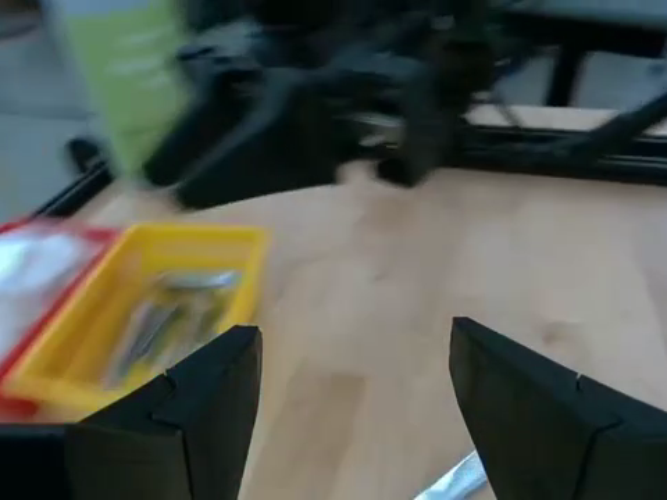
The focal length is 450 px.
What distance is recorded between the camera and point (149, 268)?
1.168 feet

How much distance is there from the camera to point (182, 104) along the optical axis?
45.1 cm

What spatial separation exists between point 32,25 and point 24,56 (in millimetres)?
1087

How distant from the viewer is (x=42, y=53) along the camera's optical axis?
13.926 ft

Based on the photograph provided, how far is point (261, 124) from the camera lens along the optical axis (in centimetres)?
18.9

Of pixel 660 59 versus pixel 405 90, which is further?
pixel 660 59

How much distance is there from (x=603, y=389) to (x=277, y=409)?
0.24m

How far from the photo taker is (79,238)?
1.110ft

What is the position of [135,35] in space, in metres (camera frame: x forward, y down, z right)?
(0.390, -0.190, -0.176)

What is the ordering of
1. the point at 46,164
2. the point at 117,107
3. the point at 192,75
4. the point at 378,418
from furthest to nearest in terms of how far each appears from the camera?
the point at 46,164 → the point at 117,107 → the point at 378,418 → the point at 192,75

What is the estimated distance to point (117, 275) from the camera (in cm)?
32.6

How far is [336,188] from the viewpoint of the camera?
47.8 centimetres

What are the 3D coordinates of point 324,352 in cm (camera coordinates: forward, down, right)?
(31.4, 7.1, -0.7)

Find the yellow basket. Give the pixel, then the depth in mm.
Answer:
(142, 320), 334 mm

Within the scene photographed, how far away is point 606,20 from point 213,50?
704 millimetres

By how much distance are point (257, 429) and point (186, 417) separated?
0.757ft

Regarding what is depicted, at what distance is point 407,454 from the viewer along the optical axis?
0.26m

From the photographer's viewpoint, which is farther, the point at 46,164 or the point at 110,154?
the point at 46,164
